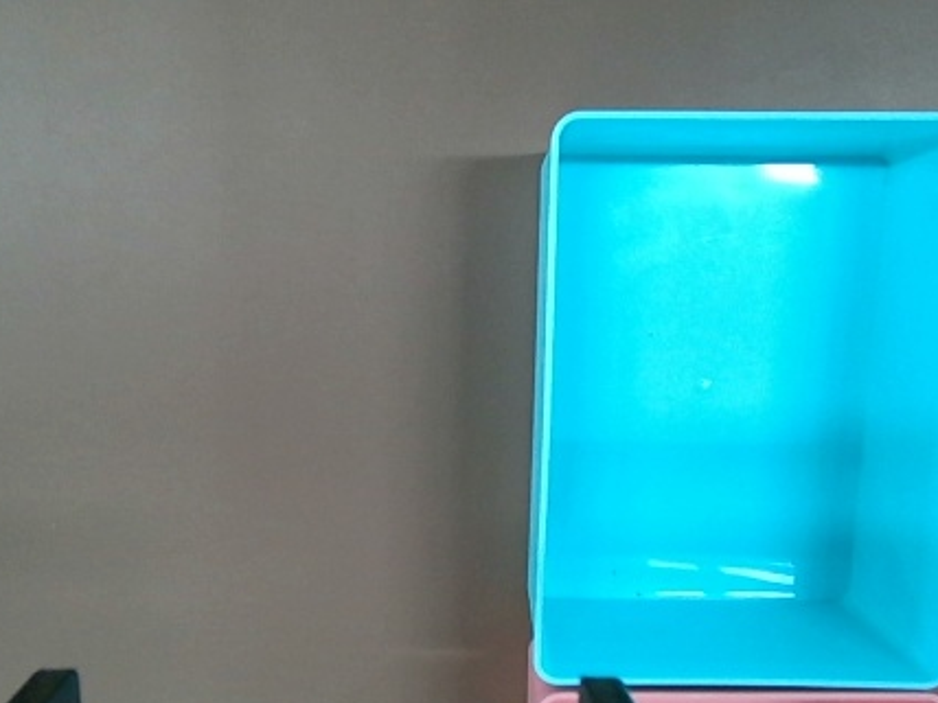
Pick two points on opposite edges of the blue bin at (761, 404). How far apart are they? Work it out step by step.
True size ≈ 31.4 cm
Opposite edges: (765, 686), (778, 115)
Size in the image = √((778 − 765)² + (686 − 115)²) = 571 px
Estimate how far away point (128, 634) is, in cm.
59.1
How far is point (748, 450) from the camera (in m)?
0.561
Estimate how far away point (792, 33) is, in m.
0.521
